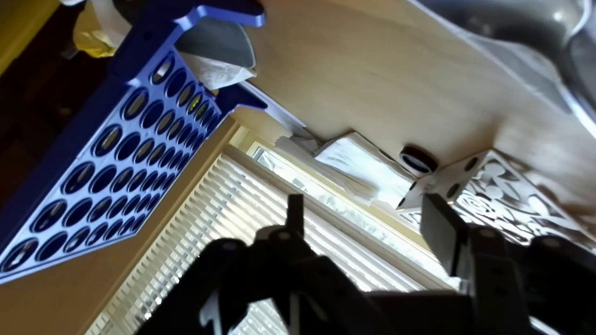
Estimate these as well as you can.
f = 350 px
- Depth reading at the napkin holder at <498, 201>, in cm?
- It's about 26.8 cm away.
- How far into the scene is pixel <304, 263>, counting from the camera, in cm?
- 9.8 cm.
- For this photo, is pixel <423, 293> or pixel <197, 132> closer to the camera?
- Pixel <423, 293>, it seems.
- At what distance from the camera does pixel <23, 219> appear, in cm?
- 21.1 cm from the camera.
